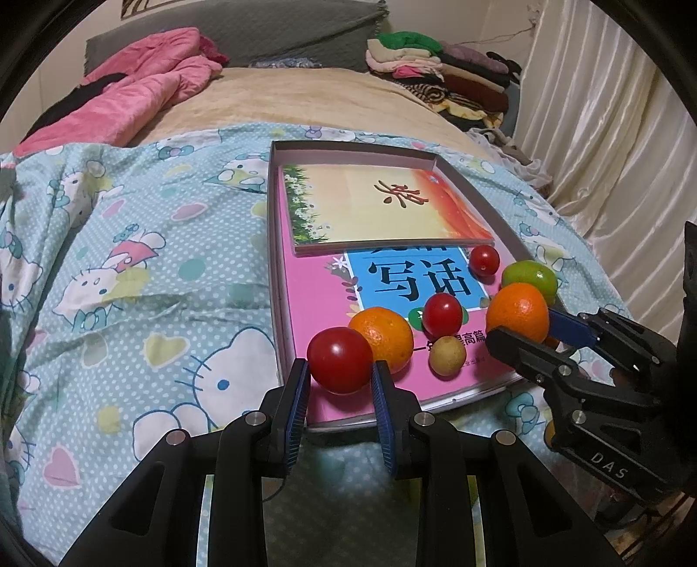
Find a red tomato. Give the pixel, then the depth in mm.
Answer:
(340, 367), 109 mm

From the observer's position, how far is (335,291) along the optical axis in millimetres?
185

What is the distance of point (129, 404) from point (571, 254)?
466mm

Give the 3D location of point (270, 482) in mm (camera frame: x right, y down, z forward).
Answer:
(-33, 83, 98)

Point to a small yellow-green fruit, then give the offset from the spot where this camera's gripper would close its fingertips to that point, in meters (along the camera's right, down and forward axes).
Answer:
[448, 354], offset (0.062, -0.002, 0.016)

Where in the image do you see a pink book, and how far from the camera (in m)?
(314, 297), 0.180 m

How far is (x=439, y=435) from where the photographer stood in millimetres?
69

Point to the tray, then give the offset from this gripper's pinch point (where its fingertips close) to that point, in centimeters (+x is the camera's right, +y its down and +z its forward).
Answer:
(275, 279), offset (-4.0, -4.6, 2.8)

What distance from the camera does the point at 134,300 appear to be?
14.4cm

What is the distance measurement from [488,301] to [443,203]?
0.126 m

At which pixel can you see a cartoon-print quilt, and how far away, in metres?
(131, 279), 0.151 metres

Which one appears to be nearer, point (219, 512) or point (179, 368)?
point (219, 512)

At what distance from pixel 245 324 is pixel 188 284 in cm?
5.3

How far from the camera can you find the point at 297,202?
0.747 ft

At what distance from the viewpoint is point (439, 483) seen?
0.051 m

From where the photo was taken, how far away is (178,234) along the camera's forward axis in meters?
0.188

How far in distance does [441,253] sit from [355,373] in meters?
0.160

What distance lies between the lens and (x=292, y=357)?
5.80 inches

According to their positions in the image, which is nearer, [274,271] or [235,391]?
[235,391]

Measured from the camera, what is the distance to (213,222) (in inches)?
8.03

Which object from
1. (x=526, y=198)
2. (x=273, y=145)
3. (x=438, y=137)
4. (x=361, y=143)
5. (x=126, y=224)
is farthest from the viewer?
(x=438, y=137)

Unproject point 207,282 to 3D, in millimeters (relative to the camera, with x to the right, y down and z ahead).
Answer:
(-93, -11, 167)
